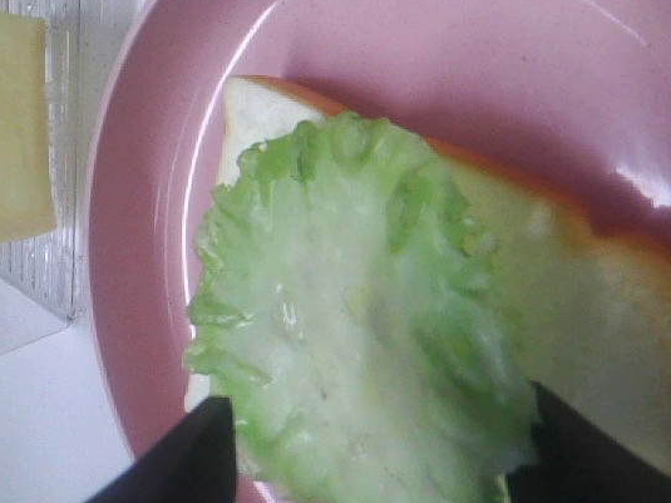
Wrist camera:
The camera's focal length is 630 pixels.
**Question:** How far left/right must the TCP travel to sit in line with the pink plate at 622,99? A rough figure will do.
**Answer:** Maybe 5 cm to the right.

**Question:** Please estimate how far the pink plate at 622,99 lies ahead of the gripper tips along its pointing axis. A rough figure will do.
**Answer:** Around 3 cm forward.

